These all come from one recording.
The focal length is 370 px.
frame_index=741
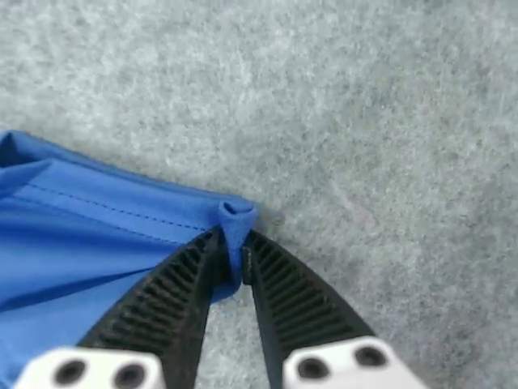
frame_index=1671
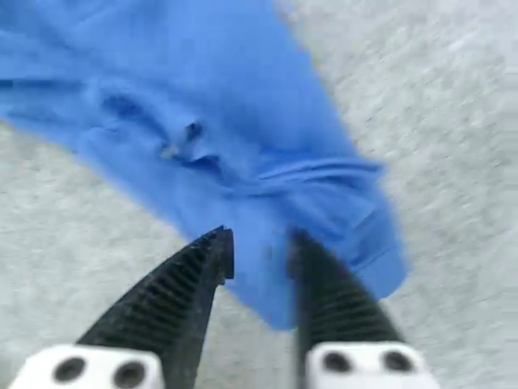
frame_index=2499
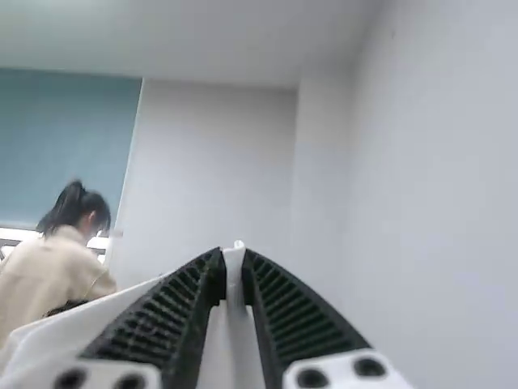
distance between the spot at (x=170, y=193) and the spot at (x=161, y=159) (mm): 177
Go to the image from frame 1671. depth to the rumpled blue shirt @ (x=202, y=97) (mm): 170
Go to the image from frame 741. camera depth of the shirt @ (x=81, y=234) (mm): 116
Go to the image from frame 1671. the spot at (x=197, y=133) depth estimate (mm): 165
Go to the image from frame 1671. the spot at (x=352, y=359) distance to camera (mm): 76
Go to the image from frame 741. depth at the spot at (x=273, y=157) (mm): 118
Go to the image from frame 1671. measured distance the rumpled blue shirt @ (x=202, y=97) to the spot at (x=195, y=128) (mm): 16
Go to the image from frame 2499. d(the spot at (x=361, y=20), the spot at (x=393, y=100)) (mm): 429
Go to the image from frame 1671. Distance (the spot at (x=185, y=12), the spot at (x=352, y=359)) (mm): 144
